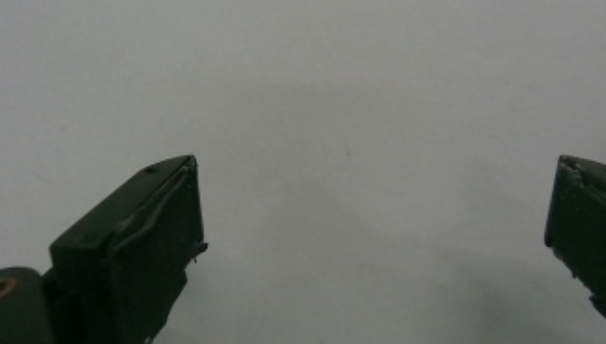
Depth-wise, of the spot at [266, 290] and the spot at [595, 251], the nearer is the spot at [595, 251].
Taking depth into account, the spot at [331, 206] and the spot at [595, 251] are 7 centimeters apart.
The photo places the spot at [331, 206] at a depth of 13 centimeters.
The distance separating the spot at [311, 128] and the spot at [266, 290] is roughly 6 centimeters.
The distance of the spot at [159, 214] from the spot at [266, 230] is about 5 centimeters.
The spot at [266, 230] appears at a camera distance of 13 centimeters.
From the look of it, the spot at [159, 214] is 8 centimeters from the camera.
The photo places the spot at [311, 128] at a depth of 15 centimeters.
